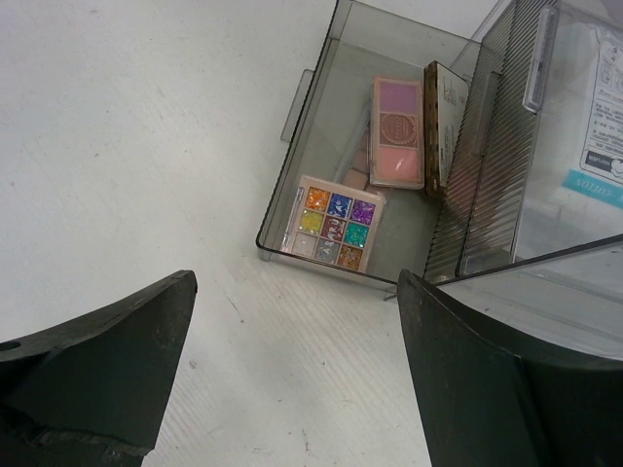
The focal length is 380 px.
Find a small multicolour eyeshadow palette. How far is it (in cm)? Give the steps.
Pixel: (334, 218)
Edges: (291, 212), (374, 235)
Size in the image = sqrt((374 - 291)**2 + (235 - 212)**2) = 86 px
True size ~ 7.0 cm
Distance from the camera = focal length * true size / size in the image = 380 * 7.0 / 86 = 30.9 cm
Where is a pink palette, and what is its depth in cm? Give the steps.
Pixel: (396, 164)
Edges: (372, 133), (422, 133)
Size in the image = 422 - 372 = 50 px
True size ~ 4.5 cm
Distance from the camera = focal length * true size / size in the image = 380 * 4.5 / 50 = 34.2 cm
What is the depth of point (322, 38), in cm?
37.7
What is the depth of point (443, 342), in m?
0.100
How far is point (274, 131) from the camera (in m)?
0.343
